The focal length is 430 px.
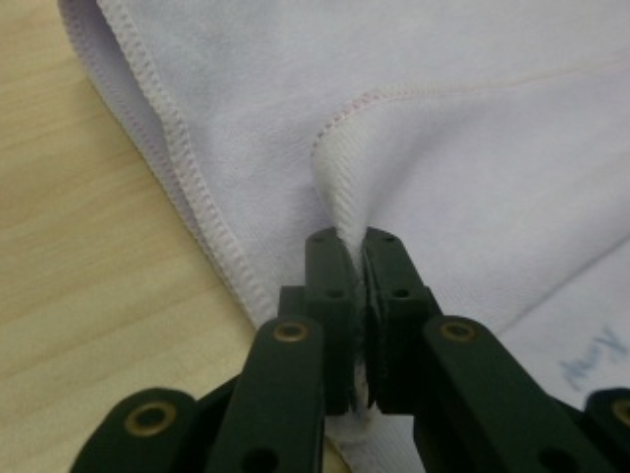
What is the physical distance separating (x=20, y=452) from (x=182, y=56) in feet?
0.36

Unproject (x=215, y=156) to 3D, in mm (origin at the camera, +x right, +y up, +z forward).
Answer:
(-27, 22, 116)

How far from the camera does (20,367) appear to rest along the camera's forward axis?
0.324ft

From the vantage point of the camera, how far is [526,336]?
13.0 cm

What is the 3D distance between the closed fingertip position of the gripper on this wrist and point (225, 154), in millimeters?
42

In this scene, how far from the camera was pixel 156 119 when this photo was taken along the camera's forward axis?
0.378 ft

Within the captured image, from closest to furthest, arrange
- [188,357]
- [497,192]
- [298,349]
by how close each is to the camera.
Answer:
[298,349] → [188,357] → [497,192]

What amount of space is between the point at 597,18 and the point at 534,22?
0.145 feet

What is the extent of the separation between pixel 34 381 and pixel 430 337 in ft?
0.30

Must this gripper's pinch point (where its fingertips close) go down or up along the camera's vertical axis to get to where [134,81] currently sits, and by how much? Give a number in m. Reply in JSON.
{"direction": "up", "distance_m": 0.046}

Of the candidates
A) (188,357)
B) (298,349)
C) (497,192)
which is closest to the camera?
(298,349)

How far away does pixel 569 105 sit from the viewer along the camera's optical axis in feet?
0.64

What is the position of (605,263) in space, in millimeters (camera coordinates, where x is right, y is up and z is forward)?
(110, -10, 163)

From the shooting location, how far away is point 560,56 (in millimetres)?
209

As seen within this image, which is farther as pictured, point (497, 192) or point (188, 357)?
point (497, 192)

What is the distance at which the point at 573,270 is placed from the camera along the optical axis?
151 millimetres

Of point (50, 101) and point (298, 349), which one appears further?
point (50, 101)

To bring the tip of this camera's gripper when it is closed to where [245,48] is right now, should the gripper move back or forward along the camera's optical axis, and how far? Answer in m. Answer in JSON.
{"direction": "forward", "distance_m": 0.036}

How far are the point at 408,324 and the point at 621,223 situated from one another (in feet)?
0.46

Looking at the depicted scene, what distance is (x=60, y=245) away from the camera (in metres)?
0.12

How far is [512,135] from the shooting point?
0.17 metres

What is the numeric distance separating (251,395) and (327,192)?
2.65 inches

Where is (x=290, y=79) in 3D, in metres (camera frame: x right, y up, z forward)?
(-0.009, 0.055, 0.149)

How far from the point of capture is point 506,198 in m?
0.16

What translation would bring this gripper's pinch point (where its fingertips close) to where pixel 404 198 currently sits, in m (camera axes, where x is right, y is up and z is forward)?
(0.020, 0.014, 0.026)

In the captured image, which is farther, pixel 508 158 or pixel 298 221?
pixel 508 158

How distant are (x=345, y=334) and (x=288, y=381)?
0.064ft
